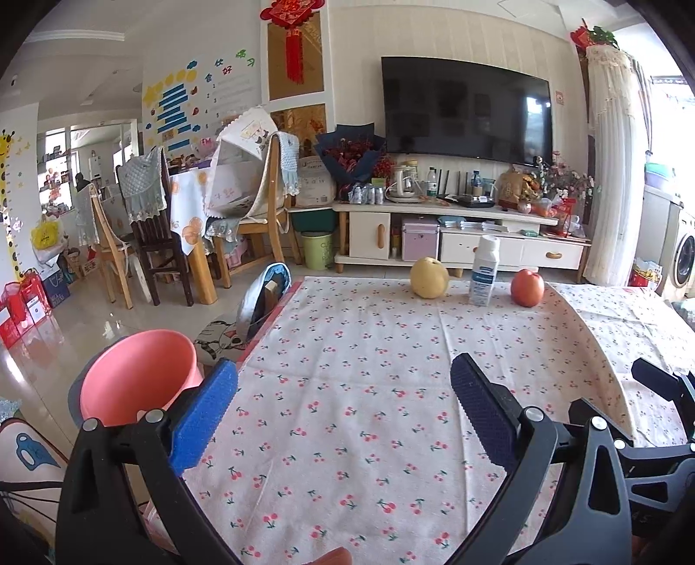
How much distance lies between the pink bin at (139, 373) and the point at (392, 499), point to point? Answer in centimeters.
42.9 cm
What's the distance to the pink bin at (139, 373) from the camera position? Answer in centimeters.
34.0 cm
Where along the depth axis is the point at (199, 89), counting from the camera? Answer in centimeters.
158.1 cm
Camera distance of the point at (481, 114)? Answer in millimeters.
1310 mm
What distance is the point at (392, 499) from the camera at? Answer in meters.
0.187 m
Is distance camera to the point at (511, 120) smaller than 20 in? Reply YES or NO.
NO
